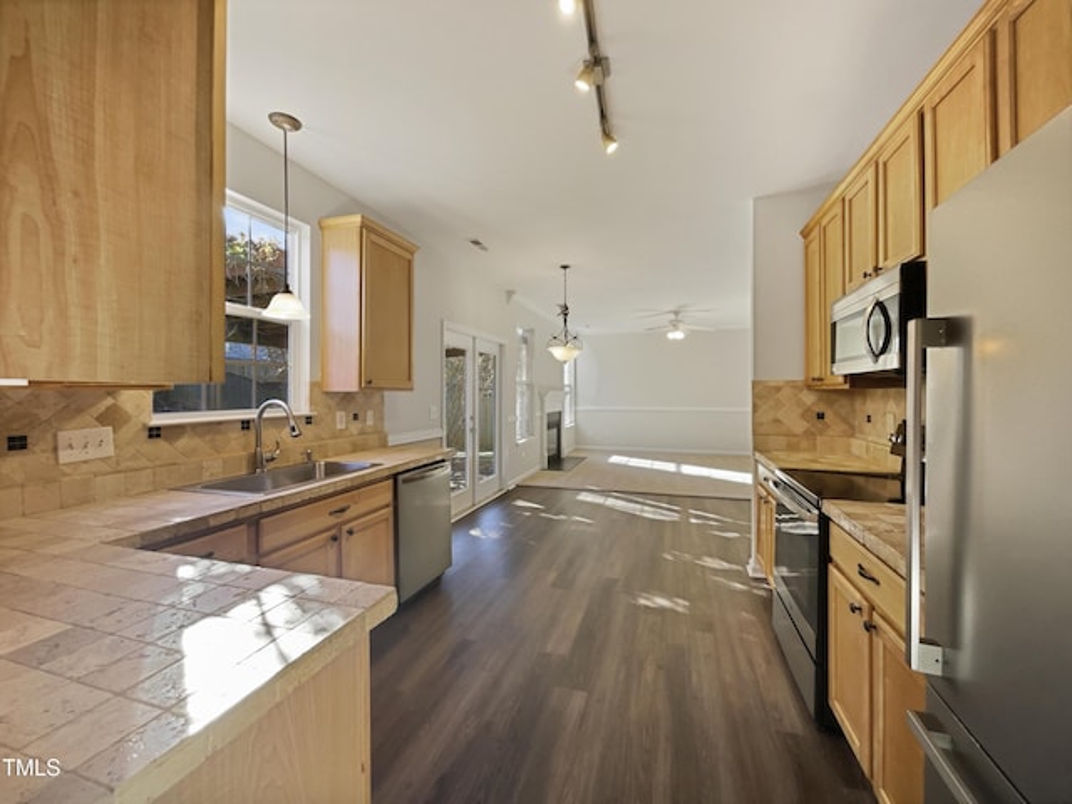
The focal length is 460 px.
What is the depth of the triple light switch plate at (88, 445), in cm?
174.9
